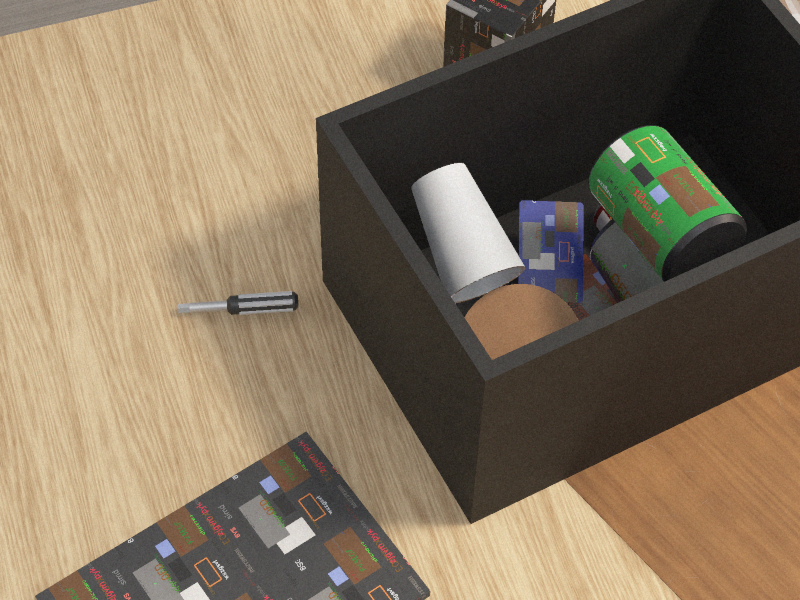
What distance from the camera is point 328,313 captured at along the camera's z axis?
1514 mm

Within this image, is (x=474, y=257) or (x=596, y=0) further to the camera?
(x=596, y=0)

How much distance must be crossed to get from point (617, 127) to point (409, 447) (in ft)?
1.115

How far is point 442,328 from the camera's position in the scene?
1.265m

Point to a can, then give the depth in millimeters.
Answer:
(664, 202), 1304 millimeters

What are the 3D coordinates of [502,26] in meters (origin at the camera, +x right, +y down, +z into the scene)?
(0.087, -0.233, 1.524)

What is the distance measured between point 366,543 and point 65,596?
0.233 meters

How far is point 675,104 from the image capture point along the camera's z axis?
1566 mm

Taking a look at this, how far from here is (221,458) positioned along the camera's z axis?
4.714ft

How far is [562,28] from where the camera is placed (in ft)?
4.592

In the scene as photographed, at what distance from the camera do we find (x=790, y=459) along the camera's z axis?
1.441m

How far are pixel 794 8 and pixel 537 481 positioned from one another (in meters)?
1.495

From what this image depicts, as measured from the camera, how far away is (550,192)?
1.578 metres

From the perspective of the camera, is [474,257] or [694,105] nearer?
[474,257]

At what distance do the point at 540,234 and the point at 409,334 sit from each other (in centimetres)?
20.0

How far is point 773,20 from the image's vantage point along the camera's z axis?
1414 mm

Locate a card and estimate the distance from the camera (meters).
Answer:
[552,247], 1.494 meters

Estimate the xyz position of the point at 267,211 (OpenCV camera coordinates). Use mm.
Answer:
(-117, -78, 1572)

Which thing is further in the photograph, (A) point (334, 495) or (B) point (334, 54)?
(B) point (334, 54)
